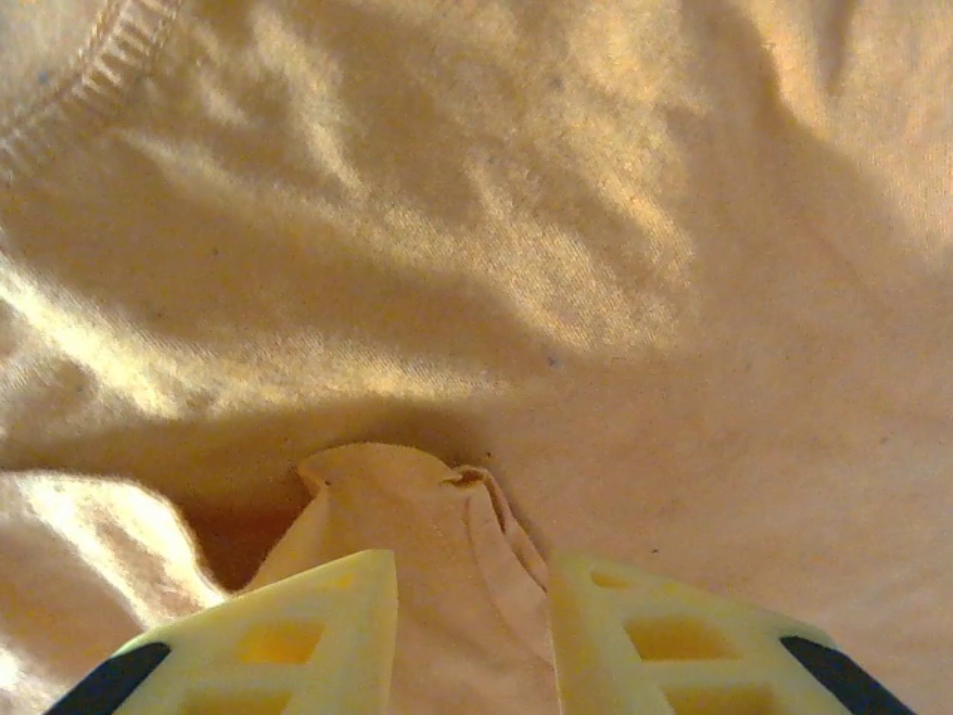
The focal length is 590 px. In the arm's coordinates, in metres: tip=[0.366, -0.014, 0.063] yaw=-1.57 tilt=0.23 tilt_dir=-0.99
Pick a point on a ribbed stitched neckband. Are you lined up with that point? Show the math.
Ribbed stitched neckband: at (78, 103)
Where the gripper would land: (437, 461)
Gap right in the image ≈ -0.060 m
Gap up in the image ≈ 0.073 m
Image right, in the arm's axes = (cos(yaw), sin(yaw)) = (cos(-1.57), sin(-1.57)) = (0.001, -1.000)
Image up, in the arm's axes = (-sin(yaw), cos(yaw)) = (1.000, 0.001)
Move = gap right · image right + gap up · image up = -0.060 · (0.001, -1.000) + 0.073 · (1.000, 0.001) = (0.073, 0.060) m
New position = tip + move = (0.366, -0.014) + (0.073, 0.060) = (0.439, 0.046) m
Length of the move = √(0.073² + 0.060²) = 0.094 m
Lined up (within 0.02 m)? 0.094 ≥ 0.02, so no
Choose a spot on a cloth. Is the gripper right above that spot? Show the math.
Cloth: at (606, 253)
Where the gripper would land: (437, 461)
Gap right in the image ≈ 0.037 m
Gap up in the image ≈ 0.044 m
Image right, in the arm's axes = (cos(yaw), sin(yaw)) = (cos(-1.57), sin(-1.57)) = (0.001, -1.000)
Image up, in the arm's axes = (-sin(yaw), cos(yaw)) = (1.000, 0.001)
Move = gap right · image right + gap up · image up = 0.037 · (0.001, -1.000) + 0.044 · (1.000, 0.001) = (0.044, -0.037) m
New position = tip + move = (0.366, -0.014) + (0.044, -0.037) = (0.410, -0.051) m
Length of the move = √(0.044² + (-0.037)²) = 0.057 m
Lined up (within 0.02 m)? 0.057 ≥ 0.02, so no
